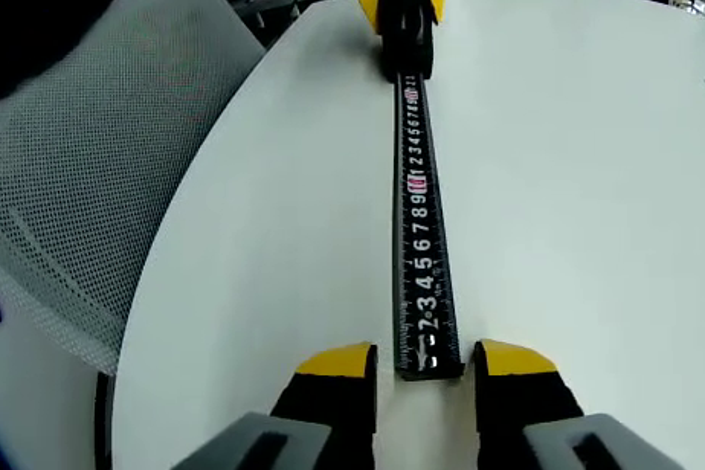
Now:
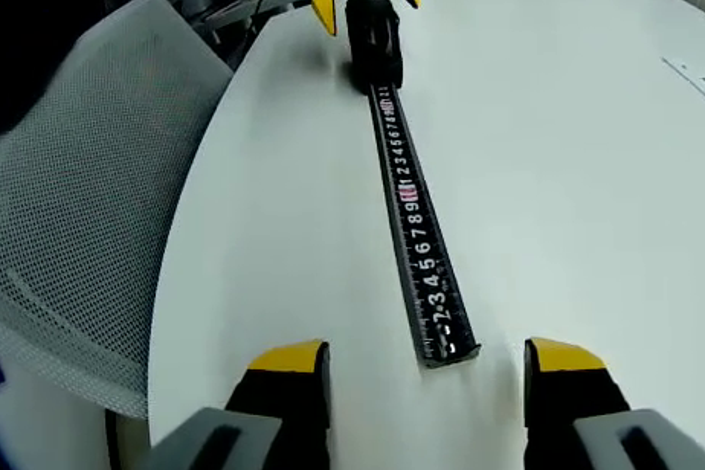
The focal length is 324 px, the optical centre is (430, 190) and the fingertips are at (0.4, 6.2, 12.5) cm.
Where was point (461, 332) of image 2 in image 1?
[447, 344]
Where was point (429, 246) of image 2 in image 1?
[429, 244]
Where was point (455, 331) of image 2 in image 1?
[440, 343]
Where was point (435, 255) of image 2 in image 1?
[434, 255]
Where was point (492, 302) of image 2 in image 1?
[485, 312]
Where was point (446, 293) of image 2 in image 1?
[438, 299]
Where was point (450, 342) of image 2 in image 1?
[433, 355]
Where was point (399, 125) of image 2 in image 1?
[420, 115]
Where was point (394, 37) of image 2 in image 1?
[426, 26]
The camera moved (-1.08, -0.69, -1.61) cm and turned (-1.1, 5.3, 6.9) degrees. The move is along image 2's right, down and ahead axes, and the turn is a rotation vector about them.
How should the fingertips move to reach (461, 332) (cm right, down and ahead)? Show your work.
Match in image 1: (447, 344)
Lens distortion: small
Without the rotation = (447, 344) rotated by (1.1, -5.3, -6.9) degrees = (435, 335)
Parallax in x = 435 - 461 = -26 px
Pixels from centre = 435 - 430 = 5 px
Depth = (focal length * move right - pixels from centre * move ahead) / parallax = (324 * (-1.08) - 5 * (-1.61)) / (-26) = (-349.92 - (-8.05)) / (-26) = -341.87 / (-26) = 13.1 cm
Right of the camera ≈ 1.4 cm
Down from the camera ≈ 6.2 cm
Offset = (right, down, depth) - fingertips = (1.4, 6.2, 13.1) - (0.4, 6.2, 12.5) = (1.0, 0.0, 0.6) cm
If I closed now, would that point be between the fingertips? maybe
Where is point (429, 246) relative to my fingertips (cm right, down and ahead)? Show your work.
Match in image 1: (429, 244)
Lens distortion: small
Without the rotation = (429, 244) rotated by (1.1, -5.3, -6.9) degrees = (405, 239)
Parallax in x = 405 - 429 = -24 px
Pixels from centre = 405 - 430 = -25 px
Depth = (focal length * move right - pixels from centre * move ahead) / parallax = (324 * (-1.08) - (-25) * (-1.61)) / (-24) = (-349.92 - 40.25) / (-24) = -390.17 / (-24) = 16.3 cm
Right of the camera = (x - centre x) * depth / focal length = (429 - 430) * 16.3 / 324 = -0.1 cm
Down from the camera = (y - centre y) * depth / focal length = (246 - 190) * 16.3 / 324 = 2.8 cm
Offset = (right, down, depth) - fingertips = (-0.1, 2.8, 16.3) - (0.4, 6.2, 12.5) = (-0.5, -3.4, 3.8) cm
If I closed now, would that point be between the fingertips? no
